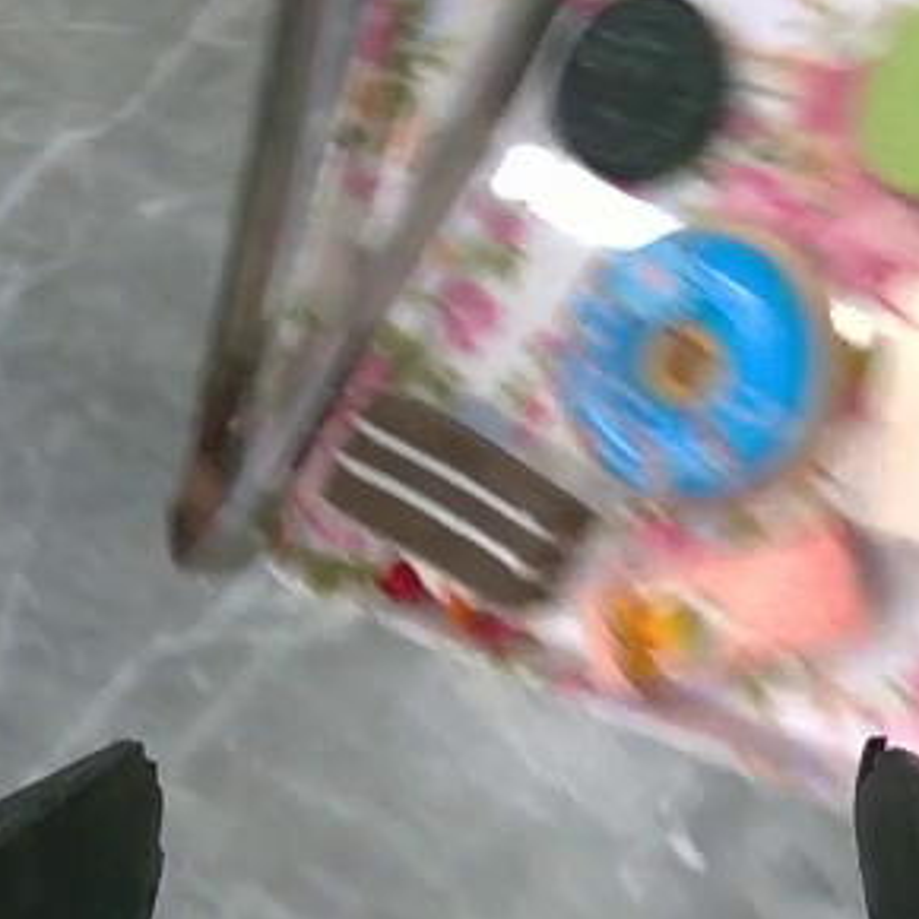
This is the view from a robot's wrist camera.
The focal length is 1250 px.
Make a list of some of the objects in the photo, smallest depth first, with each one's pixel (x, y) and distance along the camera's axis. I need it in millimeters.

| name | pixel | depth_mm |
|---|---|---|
| blue toy donut | [695, 369] | 292 |
| brown striped toy cookie | [410, 473] | 323 |

